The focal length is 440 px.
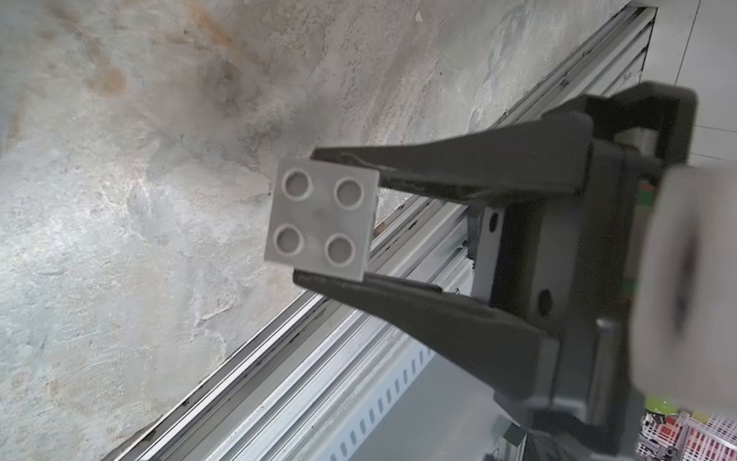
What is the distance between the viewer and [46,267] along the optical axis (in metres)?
0.134

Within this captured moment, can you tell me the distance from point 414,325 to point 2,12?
0.462ft

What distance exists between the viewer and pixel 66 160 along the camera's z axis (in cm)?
12.9

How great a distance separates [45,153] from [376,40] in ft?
0.505

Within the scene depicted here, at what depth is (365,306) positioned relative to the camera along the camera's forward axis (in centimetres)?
14.0

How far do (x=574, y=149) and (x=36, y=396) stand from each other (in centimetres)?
19.2

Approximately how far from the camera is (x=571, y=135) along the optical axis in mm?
129

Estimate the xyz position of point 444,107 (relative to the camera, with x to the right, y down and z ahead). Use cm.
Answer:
(4.7, -7.3, 28.8)

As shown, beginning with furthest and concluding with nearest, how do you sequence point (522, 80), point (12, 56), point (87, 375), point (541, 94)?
point (541, 94) → point (522, 80) → point (87, 375) → point (12, 56)

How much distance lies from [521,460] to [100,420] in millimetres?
766

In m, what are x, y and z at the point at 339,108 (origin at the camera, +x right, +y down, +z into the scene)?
(-0.016, -0.056, 0.215)

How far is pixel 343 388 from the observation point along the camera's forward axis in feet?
0.979

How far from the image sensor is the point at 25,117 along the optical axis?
0.384 feet

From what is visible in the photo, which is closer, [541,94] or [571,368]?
[571,368]

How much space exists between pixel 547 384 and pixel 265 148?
135 mm

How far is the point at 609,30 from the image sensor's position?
49.2 cm

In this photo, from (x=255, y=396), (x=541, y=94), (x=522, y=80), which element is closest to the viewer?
(x=255, y=396)

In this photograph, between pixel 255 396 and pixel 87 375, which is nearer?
pixel 87 375

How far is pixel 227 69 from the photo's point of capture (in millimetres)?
162

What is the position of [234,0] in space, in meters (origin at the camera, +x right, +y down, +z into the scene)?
(-0.050, -0.078, 0.155)

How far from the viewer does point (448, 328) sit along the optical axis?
0.134 m

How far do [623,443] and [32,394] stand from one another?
0.188 meters

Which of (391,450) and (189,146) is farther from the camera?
(391,450)
